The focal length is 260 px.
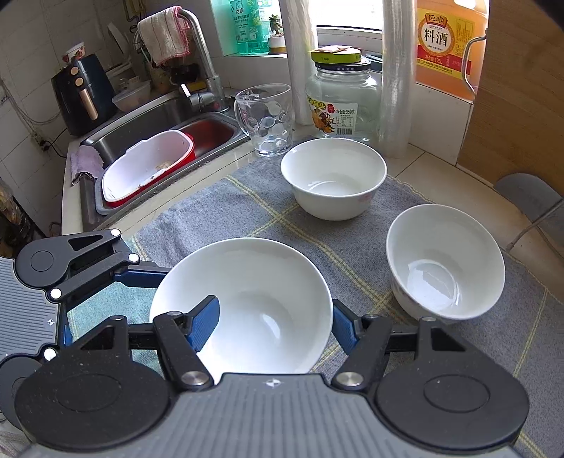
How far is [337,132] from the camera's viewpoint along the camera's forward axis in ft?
1.195

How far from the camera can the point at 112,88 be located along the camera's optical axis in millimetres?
802

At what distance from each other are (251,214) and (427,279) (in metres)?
0.206

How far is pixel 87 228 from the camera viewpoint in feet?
1.170

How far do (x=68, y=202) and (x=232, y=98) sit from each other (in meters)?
0.467

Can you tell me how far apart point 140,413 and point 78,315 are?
299 millimetres

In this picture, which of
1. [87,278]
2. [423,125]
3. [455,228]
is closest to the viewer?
[87,278]

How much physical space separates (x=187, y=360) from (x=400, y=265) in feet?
0.666

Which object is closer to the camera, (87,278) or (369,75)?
(87,278)

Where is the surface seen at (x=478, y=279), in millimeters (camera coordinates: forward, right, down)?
(178, 180, 36)

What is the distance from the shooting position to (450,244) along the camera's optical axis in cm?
20.9

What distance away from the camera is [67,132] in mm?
1125

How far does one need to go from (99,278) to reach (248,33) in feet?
2.262

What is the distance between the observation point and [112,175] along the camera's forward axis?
49.9cm

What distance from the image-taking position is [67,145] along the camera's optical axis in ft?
3.832

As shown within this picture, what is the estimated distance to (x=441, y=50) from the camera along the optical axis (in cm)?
23.3

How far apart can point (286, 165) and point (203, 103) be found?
0.396 m

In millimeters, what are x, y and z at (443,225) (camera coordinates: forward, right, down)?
(209, 159, -12)

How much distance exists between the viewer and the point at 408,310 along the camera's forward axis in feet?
0.613

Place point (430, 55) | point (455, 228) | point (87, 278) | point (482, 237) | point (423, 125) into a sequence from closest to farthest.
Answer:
point (87, 278) → point (482, 237) → point (455, 228) → point (430, 55) → point (423, 125)

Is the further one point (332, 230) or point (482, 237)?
point (332, 230)

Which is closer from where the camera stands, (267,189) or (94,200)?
(267,189)

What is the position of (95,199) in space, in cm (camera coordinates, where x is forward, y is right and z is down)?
(43.8, -35.4, -7.8)
